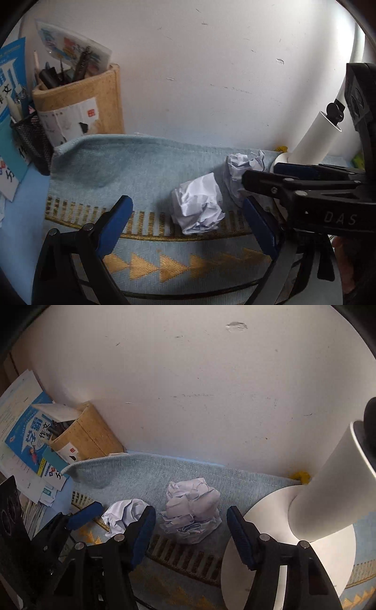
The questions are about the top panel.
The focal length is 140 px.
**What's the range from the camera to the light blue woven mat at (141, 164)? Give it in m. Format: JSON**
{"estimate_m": 0.163}

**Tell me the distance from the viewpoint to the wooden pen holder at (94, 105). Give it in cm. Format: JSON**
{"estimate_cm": 9.1}

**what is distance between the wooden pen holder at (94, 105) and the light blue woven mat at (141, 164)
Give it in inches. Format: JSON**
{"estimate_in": 3.5}

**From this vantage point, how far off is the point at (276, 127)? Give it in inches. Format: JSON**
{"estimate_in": 7.8}

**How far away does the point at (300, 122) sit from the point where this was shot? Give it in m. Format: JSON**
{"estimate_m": 0.187}

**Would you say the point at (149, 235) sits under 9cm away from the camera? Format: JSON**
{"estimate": false}

